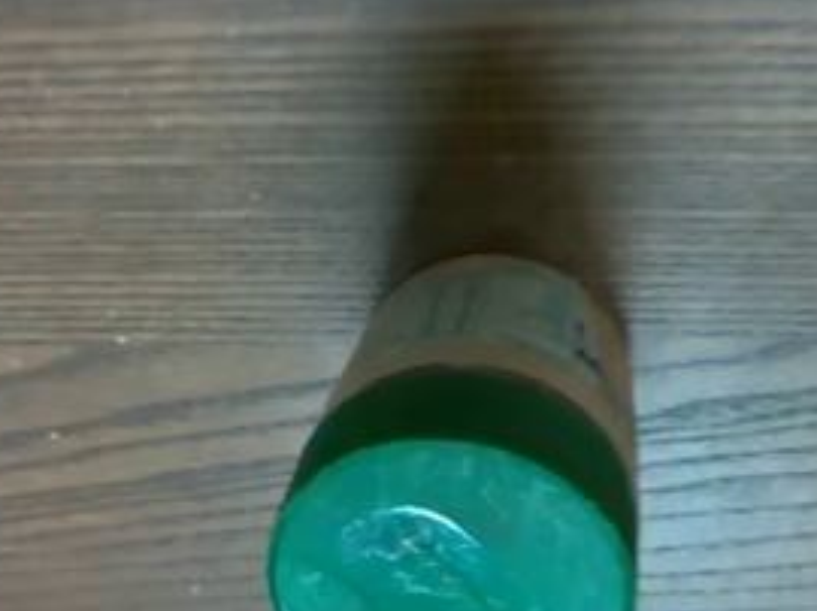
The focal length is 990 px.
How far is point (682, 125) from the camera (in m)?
0.213
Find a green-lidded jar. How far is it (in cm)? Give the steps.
Position in the image: (449, 567)
Edges: (288, 493), (633, 493)
Size in pixels = 633 - 288 = 345 px
Real size ≈ 5.9 cm
Depth = focal length · real size / size in pixels = 990 · 5.9 / 345 = 16.9 cm
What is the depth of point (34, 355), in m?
0.258
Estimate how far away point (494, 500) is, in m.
0.160
